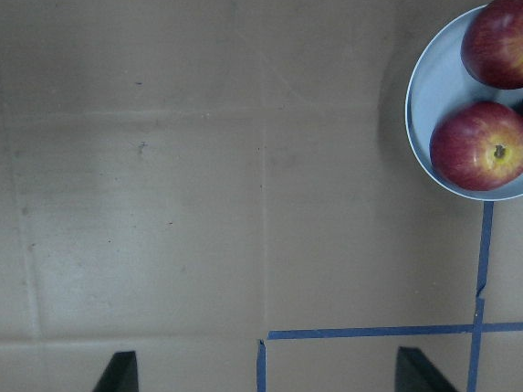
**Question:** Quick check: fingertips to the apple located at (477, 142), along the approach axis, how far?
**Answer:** Around 20.3 cm forward.

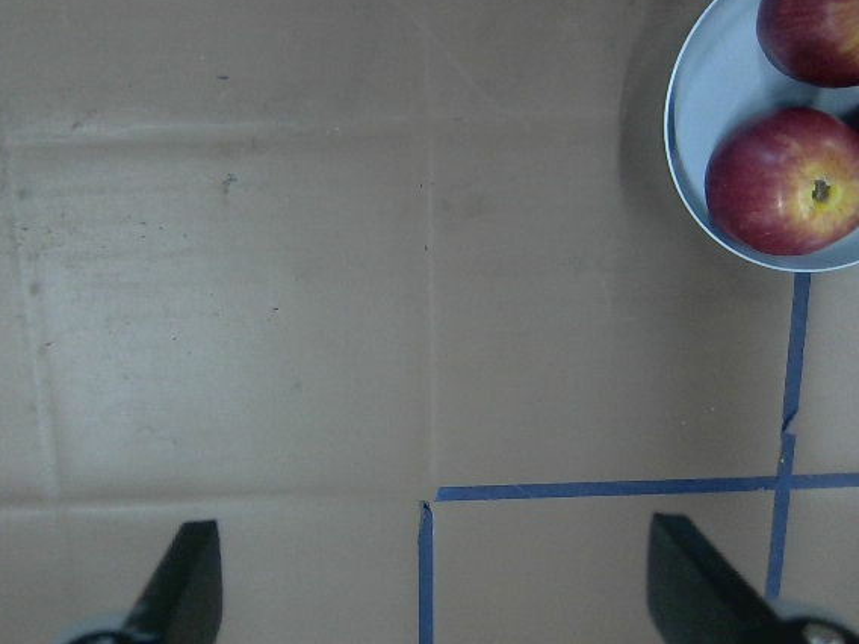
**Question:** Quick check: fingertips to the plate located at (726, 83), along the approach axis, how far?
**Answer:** Around 25.8 cm forward.

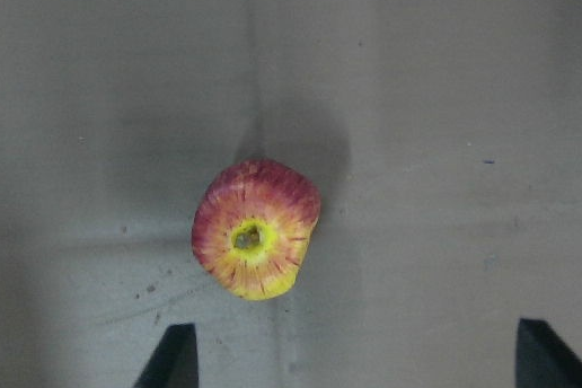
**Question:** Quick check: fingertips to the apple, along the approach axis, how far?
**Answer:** Around 9.3 cm forward.

